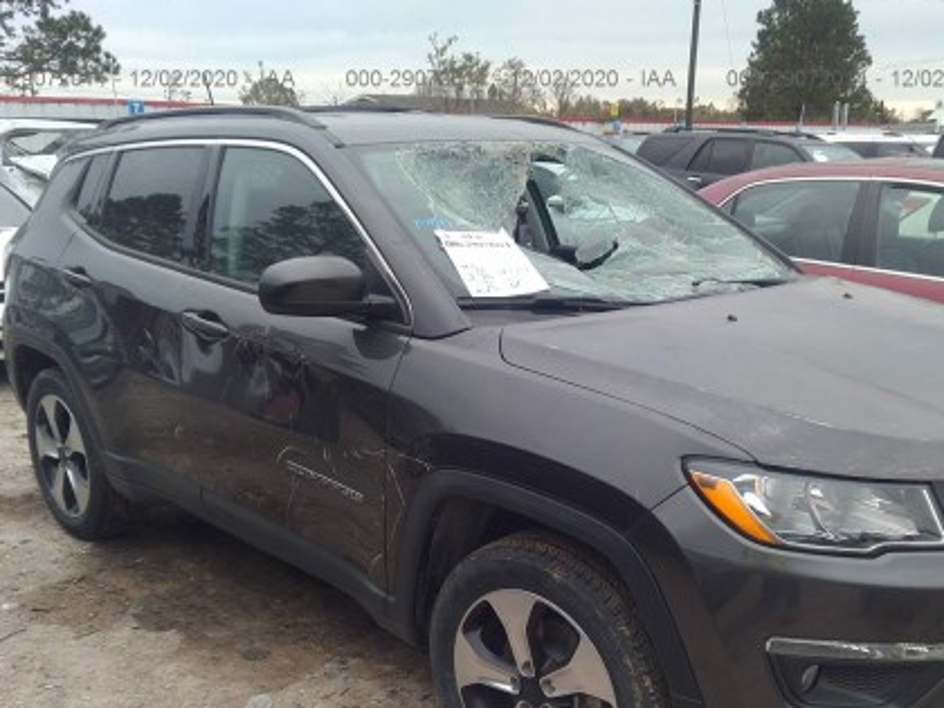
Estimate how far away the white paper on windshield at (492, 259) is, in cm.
297.3
